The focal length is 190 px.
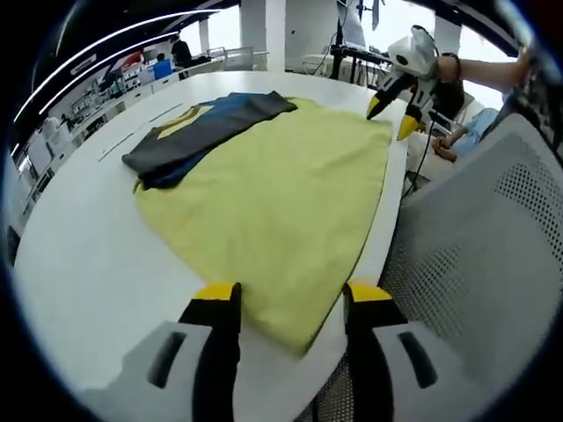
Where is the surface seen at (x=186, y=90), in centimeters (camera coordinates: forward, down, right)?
(54.1, -45.8, -40.3)

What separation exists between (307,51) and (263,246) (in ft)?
17.203

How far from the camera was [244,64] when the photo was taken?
2.154 meters

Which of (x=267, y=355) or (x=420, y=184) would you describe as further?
(x=420, y=184)

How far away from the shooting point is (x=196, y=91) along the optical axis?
507 millimetres

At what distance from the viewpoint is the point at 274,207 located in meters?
0.173

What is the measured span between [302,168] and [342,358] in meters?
0.191

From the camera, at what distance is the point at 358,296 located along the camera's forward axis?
0.095 m

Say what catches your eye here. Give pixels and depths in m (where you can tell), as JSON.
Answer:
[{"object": "yellow cloth", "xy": [272, 185], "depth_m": 0.191}, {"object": "white round table", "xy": [79, 256]}, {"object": "grey mesh chair", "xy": [493, 229]}]

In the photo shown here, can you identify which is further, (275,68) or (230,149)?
(275,68)

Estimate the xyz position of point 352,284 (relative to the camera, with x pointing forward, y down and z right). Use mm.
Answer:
(110, 51, 41)

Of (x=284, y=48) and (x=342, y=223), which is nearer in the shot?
(x=342, y=223)

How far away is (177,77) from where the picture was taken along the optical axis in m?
1.705

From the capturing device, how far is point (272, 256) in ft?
0.467

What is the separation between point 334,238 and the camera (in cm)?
15.3

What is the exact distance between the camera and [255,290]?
12.5 cm

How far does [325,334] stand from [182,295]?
113 mm
